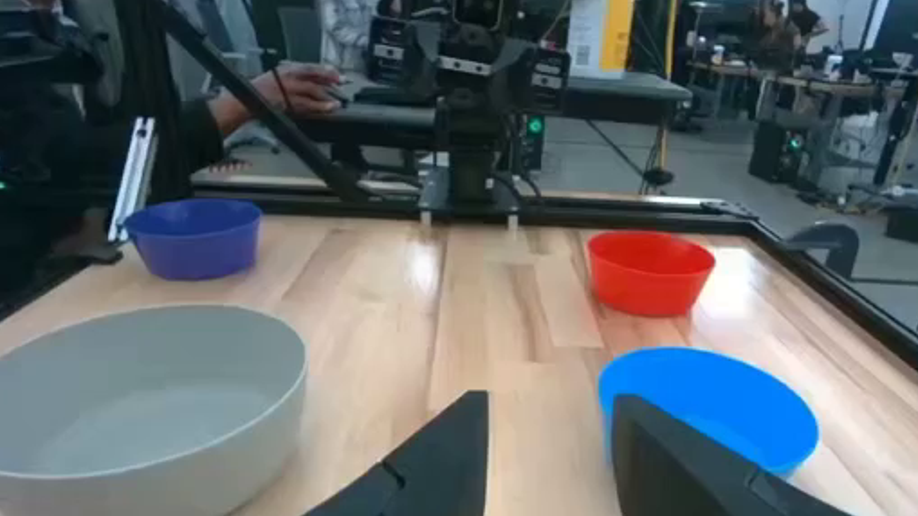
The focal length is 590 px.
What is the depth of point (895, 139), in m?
3.995
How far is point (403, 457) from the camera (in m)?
0.076
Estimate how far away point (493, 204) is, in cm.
72.8
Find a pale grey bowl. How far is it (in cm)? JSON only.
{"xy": [121, 426], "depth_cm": 33.3}
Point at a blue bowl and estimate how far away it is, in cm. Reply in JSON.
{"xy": [738, 406], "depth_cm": 36.8}
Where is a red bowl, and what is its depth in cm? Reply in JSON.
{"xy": [642, 293], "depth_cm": 51.6}
